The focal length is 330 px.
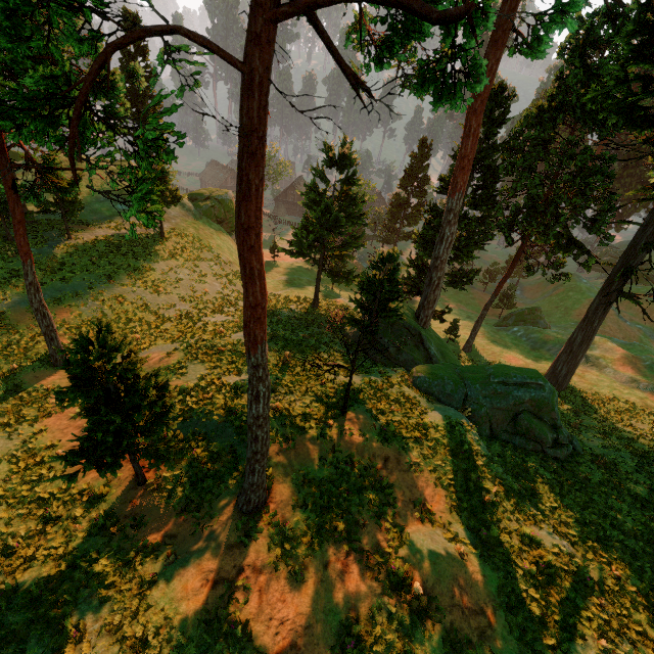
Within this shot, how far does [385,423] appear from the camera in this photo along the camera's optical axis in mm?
14266

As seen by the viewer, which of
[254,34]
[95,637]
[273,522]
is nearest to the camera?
[254,34]

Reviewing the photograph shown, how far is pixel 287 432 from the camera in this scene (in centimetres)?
1231

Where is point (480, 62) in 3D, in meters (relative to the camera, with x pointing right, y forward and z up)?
(2.72, 5.77, 4.66)

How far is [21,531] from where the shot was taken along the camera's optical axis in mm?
9680

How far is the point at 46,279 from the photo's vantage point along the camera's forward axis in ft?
73.0

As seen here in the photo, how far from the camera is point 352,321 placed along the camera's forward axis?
25625 mm

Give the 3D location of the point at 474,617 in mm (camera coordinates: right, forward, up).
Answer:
(3743, 8289, -7369)

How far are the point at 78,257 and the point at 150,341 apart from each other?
36.5ft

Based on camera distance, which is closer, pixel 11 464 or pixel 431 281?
pixel 11 464

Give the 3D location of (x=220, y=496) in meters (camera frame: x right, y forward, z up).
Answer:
(-3.40, 10.41, -5.38)

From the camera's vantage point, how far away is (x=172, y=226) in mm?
35312

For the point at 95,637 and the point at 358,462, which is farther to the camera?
the point at 358,462

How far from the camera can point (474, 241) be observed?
30.1 m

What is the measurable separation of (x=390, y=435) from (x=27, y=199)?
65.2 feet

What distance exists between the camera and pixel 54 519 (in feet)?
33.0

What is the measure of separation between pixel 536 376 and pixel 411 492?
12003 millimetres

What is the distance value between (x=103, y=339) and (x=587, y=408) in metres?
35.3

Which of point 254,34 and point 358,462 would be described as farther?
point 358,462

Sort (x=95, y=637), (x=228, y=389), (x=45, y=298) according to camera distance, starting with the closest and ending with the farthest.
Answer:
(x=95, y=637) → (x=228, y=389) → (x=45, y=298)

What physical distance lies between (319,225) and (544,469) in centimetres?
2426

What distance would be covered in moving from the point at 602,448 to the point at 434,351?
39.0ft

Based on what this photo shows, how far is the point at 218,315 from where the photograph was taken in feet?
86.8
